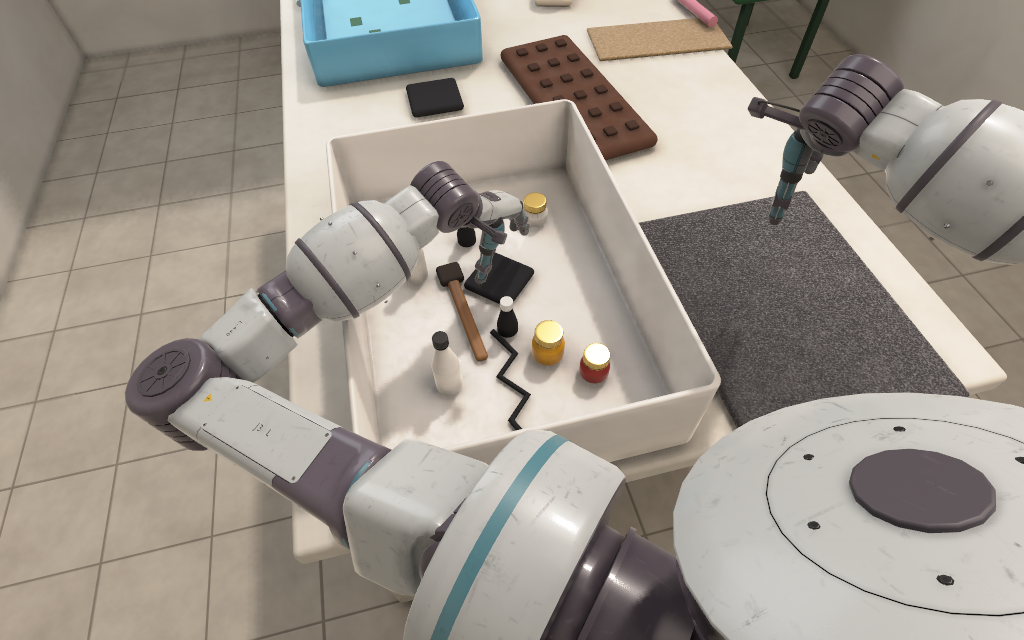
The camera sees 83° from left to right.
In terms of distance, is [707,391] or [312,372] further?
[312,372]

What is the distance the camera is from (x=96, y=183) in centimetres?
258.7

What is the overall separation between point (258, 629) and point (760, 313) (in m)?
1.464

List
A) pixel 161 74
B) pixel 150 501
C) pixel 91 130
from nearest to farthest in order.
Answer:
1. pixel 150 501
2. pixel 91 130
3. pixel 161 74

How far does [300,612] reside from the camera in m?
1.547

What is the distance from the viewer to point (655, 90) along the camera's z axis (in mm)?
1598

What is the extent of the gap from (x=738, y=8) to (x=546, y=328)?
3.241 meters

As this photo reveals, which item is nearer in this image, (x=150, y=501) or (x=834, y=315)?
(x=834, y=315)

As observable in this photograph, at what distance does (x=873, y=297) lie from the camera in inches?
44.81

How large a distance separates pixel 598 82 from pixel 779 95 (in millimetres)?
1778

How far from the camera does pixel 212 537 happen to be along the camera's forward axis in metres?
1.667

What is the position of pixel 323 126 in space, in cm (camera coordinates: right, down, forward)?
(-49.5, -50.8, 153.0)

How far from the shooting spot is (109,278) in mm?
2255

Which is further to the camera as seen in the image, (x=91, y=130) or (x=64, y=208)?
(x=91, y=130)

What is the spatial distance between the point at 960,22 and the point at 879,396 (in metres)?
3.019

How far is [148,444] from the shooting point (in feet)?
6.039

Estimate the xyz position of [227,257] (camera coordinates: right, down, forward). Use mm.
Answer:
(-1127, -248, 2308)

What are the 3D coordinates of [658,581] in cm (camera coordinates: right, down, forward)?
(11.4, 20.3, 45.2)

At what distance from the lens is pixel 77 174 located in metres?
2.626

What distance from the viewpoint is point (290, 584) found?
1.589 m

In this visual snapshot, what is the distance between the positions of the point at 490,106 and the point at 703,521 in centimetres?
143.3

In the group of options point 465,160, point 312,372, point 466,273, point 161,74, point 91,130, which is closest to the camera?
point 312,372

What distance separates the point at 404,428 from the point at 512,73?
109.3 cm
